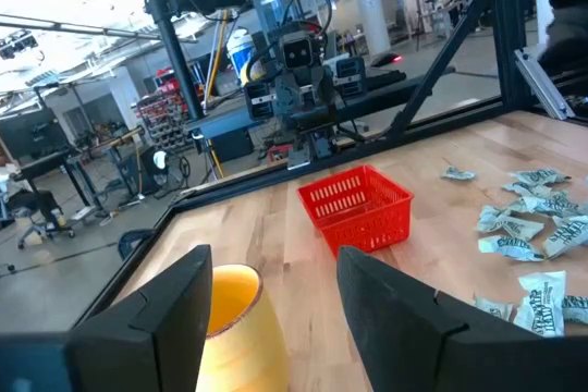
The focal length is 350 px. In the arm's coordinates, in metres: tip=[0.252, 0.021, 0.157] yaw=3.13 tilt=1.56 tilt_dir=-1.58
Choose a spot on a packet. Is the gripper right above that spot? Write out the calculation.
Packet: at (539, 310)
Where the gripper would land: below the image
Error right in the image ≈ 0.141 m
Error up in the image ≈ 0.095 m
Image right, in the arm's axes = (cos(yaw), sin(yaw)) = (cos(3.13), sin(3.13)) = (-1.000, 0.012)
Image up, in the arm's axes = (-sin(yaw), cos(yaw)) = (-0.012, -1.000)
Move = error right × image right + error up × image up = 0.141 × (-1.000, 0.012) + 0.095 × (-0.012, -1.000) = (-0.142, -0.093) m
Goal = tip + move = (0.252, 0.021) + (-0.142, -0.093) = (0.110, -0.072) m
Distance to move = √((-0.142)² + (-0.093)²) = 0.170 m
Lined up (within 0.02 m)? 0.170 ≥ 0.02, so no
